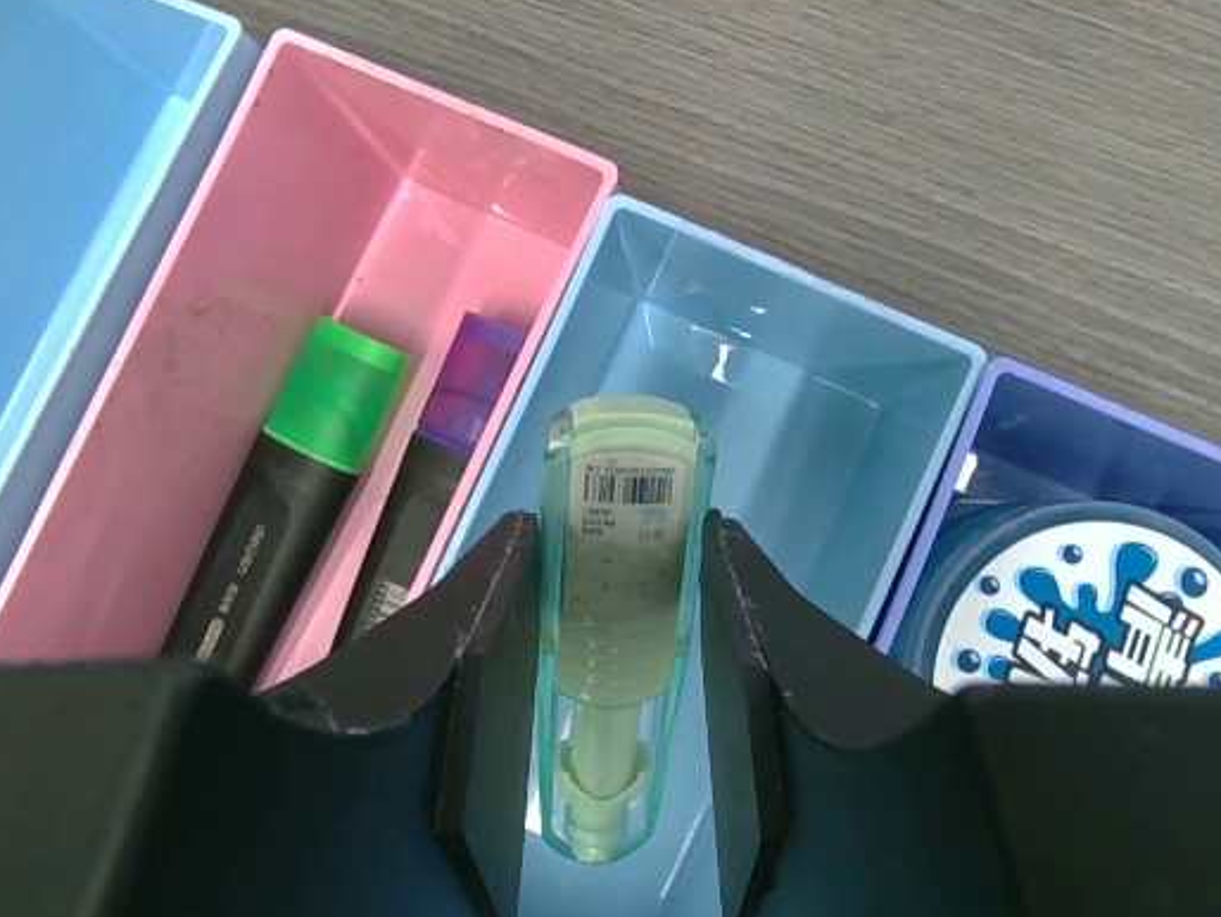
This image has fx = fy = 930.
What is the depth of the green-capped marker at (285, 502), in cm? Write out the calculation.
Physical size ≈ 2.5 cm
Opposite edges: (239, 480), (333, 526)
Size in the image = √((333 - 239)² + (526 - 480)²) = 105 px
Depth = focal length × physical size / size in the image = 930 × 2.5 / 105 = 22.1 cm
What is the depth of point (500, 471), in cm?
17.0
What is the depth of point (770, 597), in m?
0.11
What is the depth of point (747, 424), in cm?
23.3
